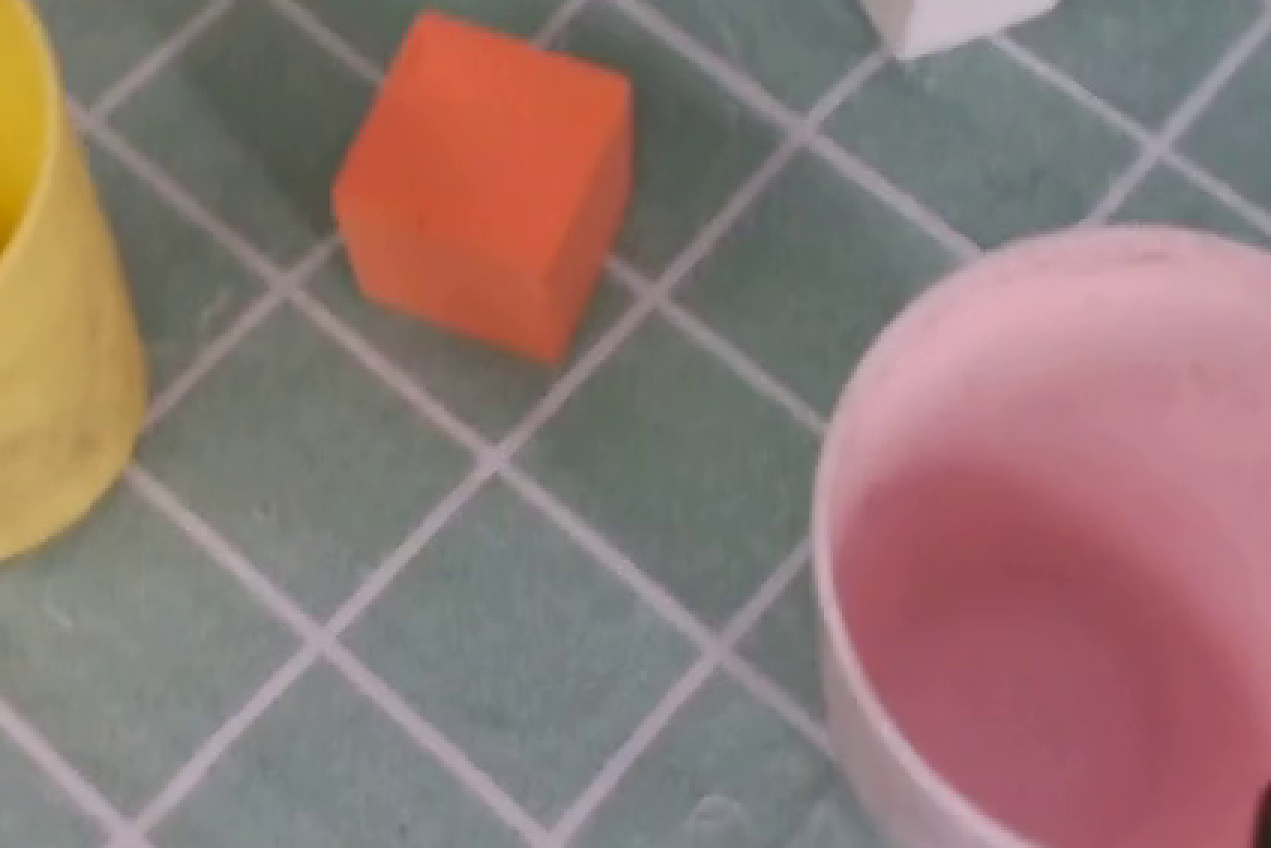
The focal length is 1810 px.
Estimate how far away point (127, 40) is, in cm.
33.2
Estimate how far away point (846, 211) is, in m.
0.323
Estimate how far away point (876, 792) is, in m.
0.235
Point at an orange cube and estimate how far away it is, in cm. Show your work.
Position in the image: (481, 190)
Opposite edges: (434, 319), (536, 47)
Span in the image = sqrt((536 - 434)^2 + (319 - 47)^2) = 290 px
Physical span: about 4.9 cm
Distance = focal length * physical span / span in the image = 1810 * 4.9 / 290 = 30.6 cm
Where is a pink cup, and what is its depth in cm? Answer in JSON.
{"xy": [1161, 534], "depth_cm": 27.7}
